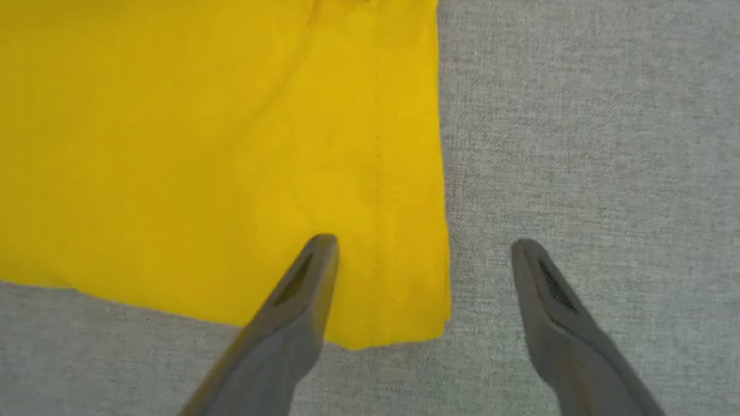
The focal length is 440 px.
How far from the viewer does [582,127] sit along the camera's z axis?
12.8 cm

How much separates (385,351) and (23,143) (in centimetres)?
12.6

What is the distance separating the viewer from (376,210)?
0.393 ft

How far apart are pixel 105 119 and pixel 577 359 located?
0.14m

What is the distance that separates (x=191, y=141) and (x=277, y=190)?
31 millimetres

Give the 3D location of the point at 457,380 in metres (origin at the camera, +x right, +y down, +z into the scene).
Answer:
(0.026, 0.051, 0.128)

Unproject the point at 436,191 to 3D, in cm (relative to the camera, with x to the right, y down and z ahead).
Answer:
(1.9, -0.4, 12.0)

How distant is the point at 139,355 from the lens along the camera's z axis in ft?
0.46

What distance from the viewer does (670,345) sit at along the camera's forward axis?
12.2 cm

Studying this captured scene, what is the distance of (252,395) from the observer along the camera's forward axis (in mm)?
68

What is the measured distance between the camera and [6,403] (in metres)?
0.15

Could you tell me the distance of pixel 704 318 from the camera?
12.1 cm

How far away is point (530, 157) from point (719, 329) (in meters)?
0.08

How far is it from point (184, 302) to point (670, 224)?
0.472 ft

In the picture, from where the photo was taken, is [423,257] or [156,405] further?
[156,405]

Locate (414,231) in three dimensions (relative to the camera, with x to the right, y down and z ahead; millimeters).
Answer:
(13, 6, 119)

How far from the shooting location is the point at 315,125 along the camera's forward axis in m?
0.12

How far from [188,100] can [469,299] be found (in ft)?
0.33

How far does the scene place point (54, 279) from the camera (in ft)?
0.45
